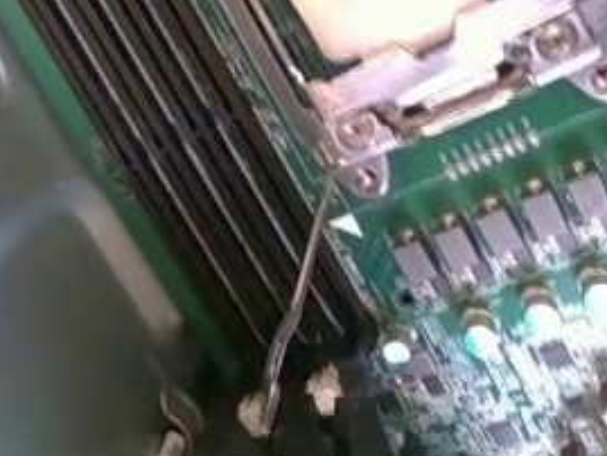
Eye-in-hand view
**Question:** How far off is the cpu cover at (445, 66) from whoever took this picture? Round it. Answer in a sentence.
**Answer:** The depth is 18 cm.

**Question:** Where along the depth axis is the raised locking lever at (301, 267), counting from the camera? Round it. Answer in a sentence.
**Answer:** The depth is 22 cm.

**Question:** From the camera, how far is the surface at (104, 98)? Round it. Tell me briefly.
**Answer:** 21 cm or so.

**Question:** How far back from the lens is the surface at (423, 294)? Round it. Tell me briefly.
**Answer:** 22 cm from the camera.

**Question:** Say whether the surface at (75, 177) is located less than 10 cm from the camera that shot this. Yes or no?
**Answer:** no

